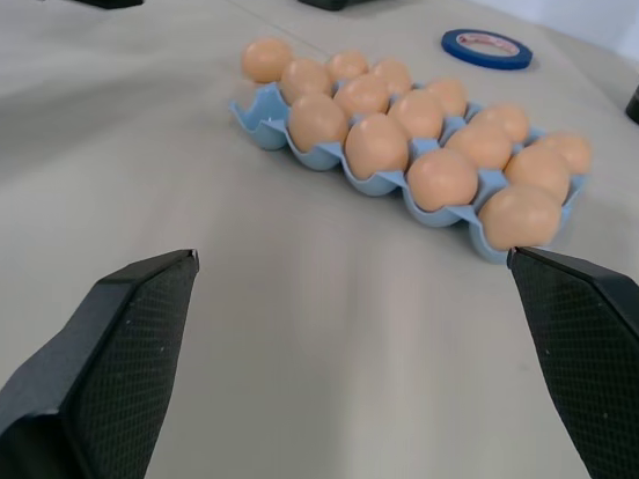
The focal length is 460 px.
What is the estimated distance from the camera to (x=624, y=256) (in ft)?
0.97

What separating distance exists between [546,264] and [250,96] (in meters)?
0.36

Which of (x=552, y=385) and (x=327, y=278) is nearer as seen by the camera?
(x=552, y=385)

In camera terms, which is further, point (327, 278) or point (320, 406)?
point (327, 278)

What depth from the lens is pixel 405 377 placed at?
0.690 ft

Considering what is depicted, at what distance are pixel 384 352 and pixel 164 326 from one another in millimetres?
153

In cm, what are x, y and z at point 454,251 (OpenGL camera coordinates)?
(8.4, -0.7, -28.1)

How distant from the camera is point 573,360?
3.03 inches

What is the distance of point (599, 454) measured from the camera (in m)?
0.07

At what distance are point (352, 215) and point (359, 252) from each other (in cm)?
3.5

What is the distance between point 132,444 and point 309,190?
9.90 inches

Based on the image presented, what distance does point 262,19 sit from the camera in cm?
57.0

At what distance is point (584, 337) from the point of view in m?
0.07

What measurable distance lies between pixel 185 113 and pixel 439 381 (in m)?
0.28

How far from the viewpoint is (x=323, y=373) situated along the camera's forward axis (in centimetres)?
20.8

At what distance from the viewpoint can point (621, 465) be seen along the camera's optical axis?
65 mm

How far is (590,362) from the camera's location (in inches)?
2.84

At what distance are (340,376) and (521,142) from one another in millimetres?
227

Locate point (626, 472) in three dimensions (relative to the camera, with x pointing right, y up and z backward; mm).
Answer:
(44, -33, -64)

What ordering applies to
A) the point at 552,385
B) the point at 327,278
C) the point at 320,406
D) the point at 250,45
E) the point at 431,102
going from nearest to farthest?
the point at 552,385, the point at 320,406, the point at 327,278, the point at 431,102, the point at 250,45

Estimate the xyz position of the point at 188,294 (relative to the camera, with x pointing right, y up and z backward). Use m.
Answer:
(-0.029, -0.012, -0.102)

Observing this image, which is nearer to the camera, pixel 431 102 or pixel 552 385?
pixel 552 385

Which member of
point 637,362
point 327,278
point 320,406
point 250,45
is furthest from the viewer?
point 250,45
